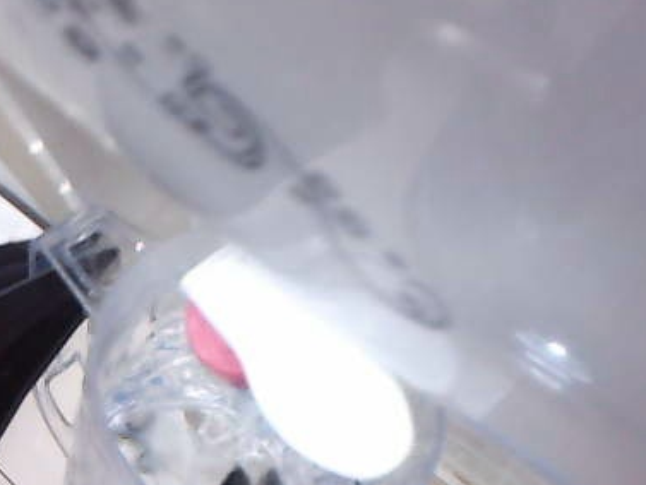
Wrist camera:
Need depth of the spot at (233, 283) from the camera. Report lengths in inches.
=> I'd estimate 5.2 inches.
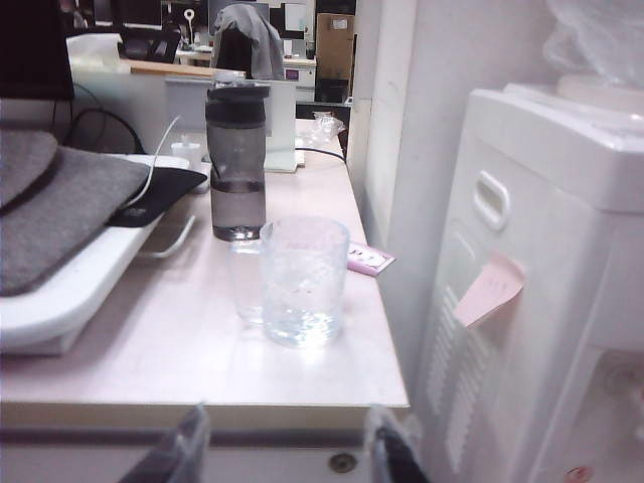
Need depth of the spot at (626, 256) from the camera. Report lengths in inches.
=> I'd estimate 11.9 inches.
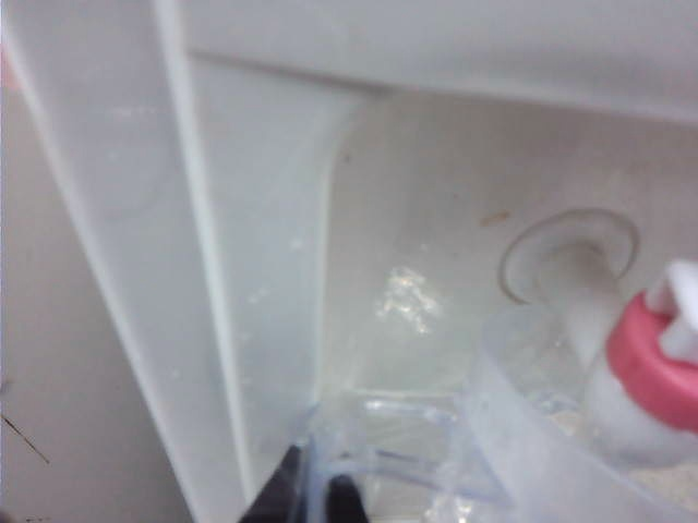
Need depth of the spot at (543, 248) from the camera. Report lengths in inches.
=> I'd estimate 4.7 inches.
